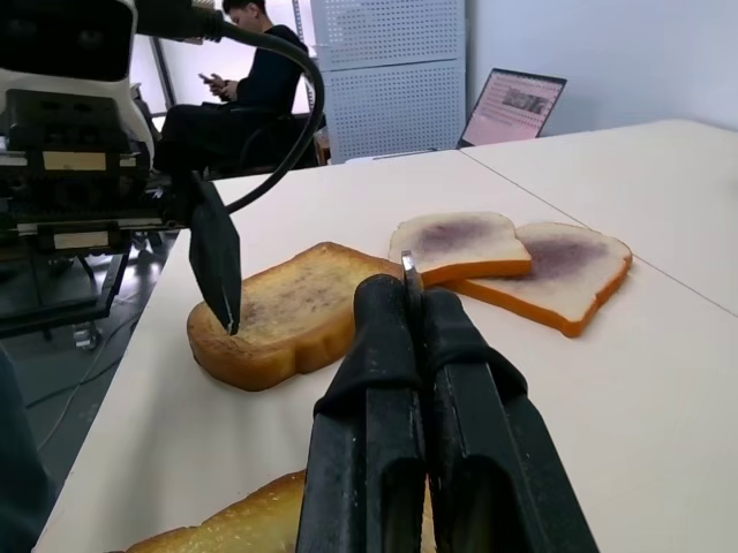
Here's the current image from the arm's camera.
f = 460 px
<question>Checking: how far is the point at (547,361) from my camera right now? Use millimetres. Roughly is fine. Leave out the unit.</question>
<answer>260</answer>
<question>Checking: how far is the point at (206,209) from my camera right now? Use millimetres. Roughly is fine. Leave out the unit.</question>
<answer>175</answer>
<question>Checking: how far is the point at (557,304) from my camera right now? Use millimetres. Roughly is fine. Leave out the unit.</question>
<answer>287</answer>
<question>Checking: how far is the point at (462,315) from my camera right now? Use millimetres. Roughly is fine. Leave out the unit.</question>
<answer>84</answer>
<question>Checking: how far is the point at (205,21) from my camera right now? Use millimetres. Roughly is fine. Leave out the unit.</question>
<answer>160</answer>
<question>Checking: how far is the point at (699,320) from my camera right now? Use millimetres. Roughly is fine. Leave out the unit.</question>
<answer>283</answer>
<question>Depth to the point at (467,334), please. Use millimetres. Roughly is fine. Leave out the unit.</question>
<answer>76</answer>
